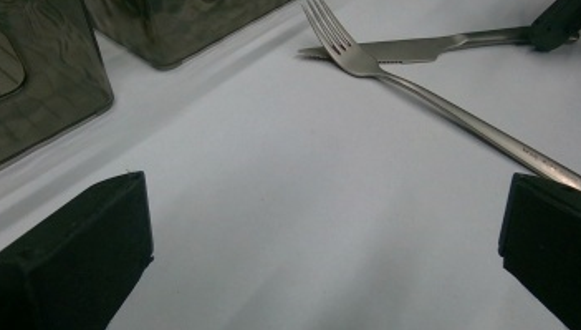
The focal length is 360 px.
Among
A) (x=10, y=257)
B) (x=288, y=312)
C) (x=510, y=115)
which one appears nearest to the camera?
(x=10, y=257)

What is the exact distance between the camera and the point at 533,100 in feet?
0.764

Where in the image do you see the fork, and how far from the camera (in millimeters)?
(441, 101), 216 millimeters

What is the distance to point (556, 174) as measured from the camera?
190mm

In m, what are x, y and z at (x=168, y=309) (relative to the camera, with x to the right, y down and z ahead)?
(-0.046, 0.054, 0.134)

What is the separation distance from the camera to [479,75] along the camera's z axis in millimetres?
245

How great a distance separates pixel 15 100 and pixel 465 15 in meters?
0.316

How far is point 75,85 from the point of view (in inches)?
6.63

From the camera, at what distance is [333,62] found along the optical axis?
23.9 cm

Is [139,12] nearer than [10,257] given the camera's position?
No

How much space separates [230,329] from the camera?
13.2cm

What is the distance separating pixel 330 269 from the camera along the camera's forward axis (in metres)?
0.149

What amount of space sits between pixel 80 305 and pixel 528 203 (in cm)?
9.1

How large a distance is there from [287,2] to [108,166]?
18.9cm

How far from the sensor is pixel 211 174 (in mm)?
174

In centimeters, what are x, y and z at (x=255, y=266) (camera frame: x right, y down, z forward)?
(-1.4, 4.1, 14.8)

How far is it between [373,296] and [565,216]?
0.088 metres

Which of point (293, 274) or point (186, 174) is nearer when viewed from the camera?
point (293, 274)
